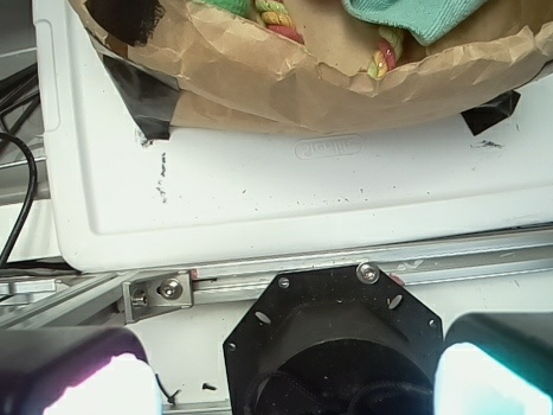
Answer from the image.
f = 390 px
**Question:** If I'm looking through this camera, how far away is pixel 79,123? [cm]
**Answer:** About 29.2 cm.

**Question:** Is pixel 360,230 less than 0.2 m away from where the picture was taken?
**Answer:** No.

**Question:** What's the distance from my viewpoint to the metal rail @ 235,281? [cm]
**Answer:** Around 27.9 cm.

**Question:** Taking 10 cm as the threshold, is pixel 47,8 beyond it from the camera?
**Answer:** Yes.

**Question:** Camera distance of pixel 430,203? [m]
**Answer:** Looks like 0.273 m.

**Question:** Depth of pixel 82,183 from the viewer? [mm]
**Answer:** 285 mm.

